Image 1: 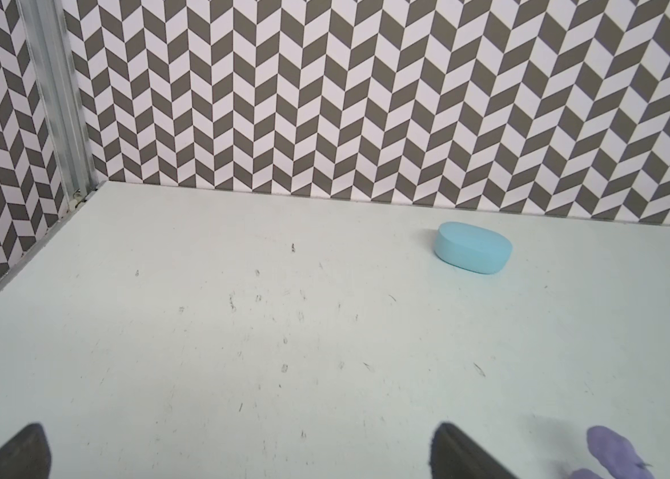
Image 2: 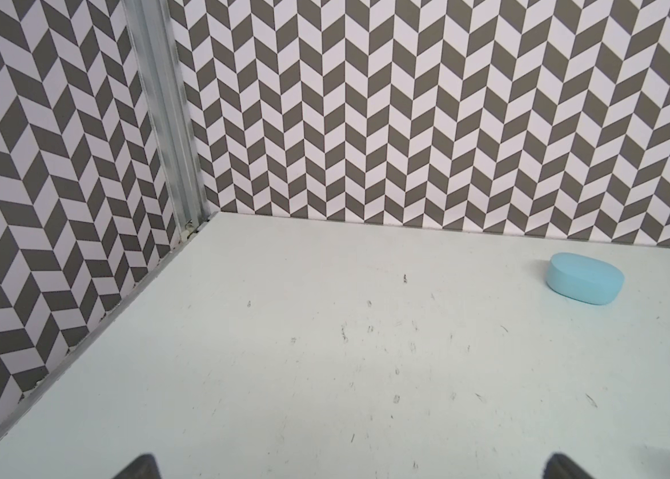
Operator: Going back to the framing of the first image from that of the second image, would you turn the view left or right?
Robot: right
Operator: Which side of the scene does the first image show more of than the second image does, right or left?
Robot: right
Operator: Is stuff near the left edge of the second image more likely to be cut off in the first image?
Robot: yes
